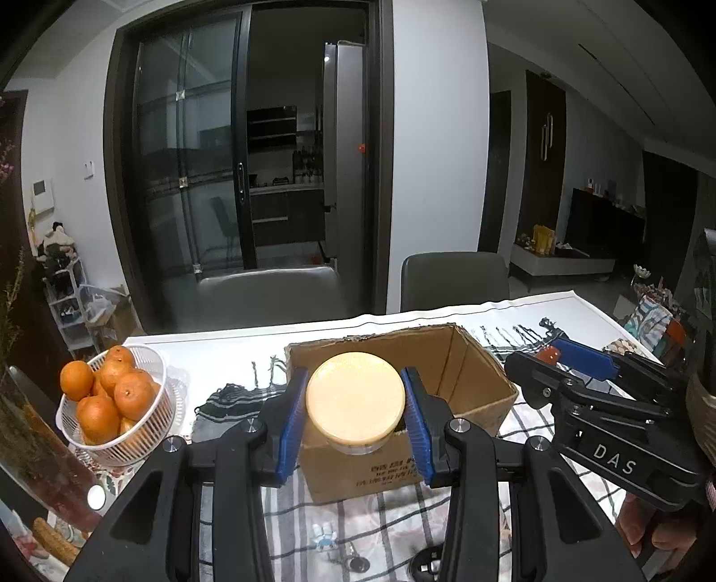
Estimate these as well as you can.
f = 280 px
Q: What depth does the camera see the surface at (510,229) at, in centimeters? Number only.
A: 257.2
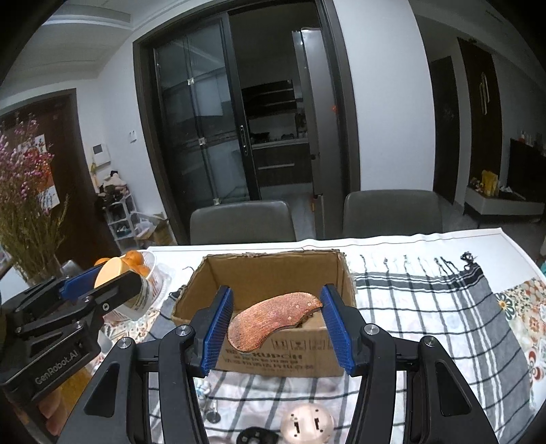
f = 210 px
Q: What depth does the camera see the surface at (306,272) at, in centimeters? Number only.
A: 34.1
